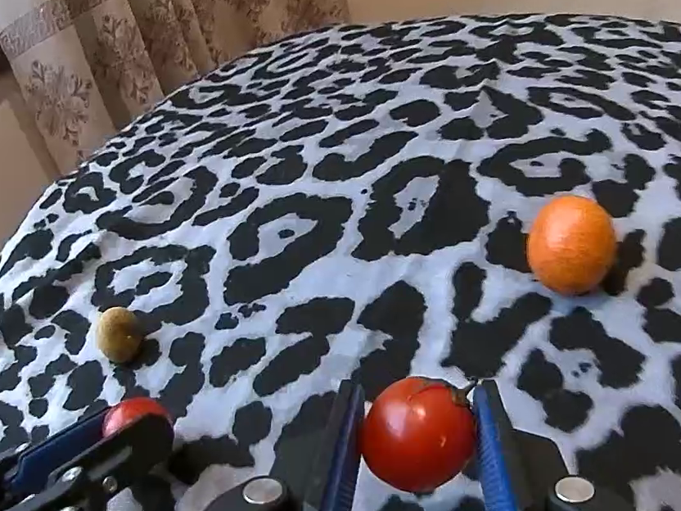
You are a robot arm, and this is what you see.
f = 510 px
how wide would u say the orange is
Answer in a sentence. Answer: The span of the orange from edge to edge is 3.6 cm.
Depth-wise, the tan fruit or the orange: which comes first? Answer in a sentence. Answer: In the comparison between the tan fruit and the orange, the closer to the camera is the orange.
